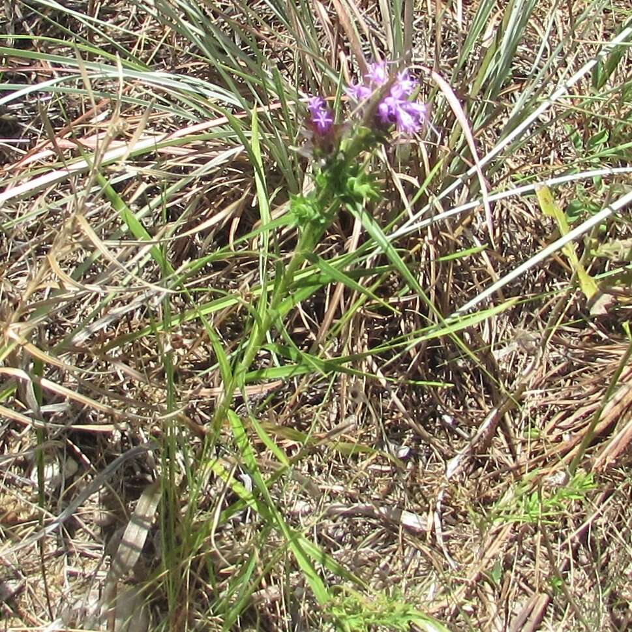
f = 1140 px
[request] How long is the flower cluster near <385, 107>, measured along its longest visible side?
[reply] around 0.048 metres
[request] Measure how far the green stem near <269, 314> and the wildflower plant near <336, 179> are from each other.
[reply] around 0.092 metres
